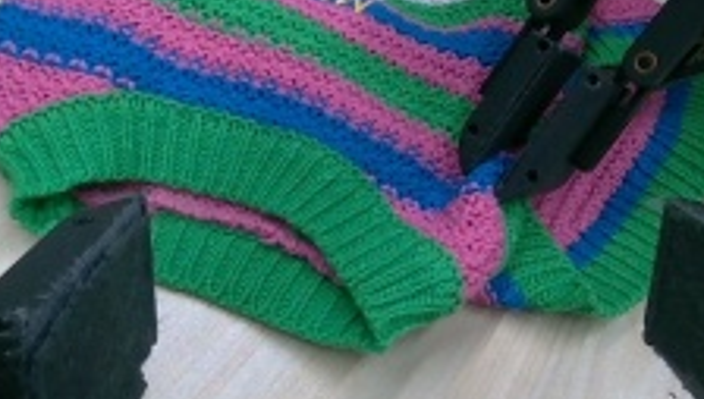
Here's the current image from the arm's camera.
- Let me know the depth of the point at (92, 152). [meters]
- 0.173 meters.
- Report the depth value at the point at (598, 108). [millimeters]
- 167 millimeters.
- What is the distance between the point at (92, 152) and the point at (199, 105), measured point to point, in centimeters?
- 3.0 centimeters.
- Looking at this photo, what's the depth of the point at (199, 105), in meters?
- 0.182 meters.
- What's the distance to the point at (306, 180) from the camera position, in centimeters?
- 17.4 centimeters.
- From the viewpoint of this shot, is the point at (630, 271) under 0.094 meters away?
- No.
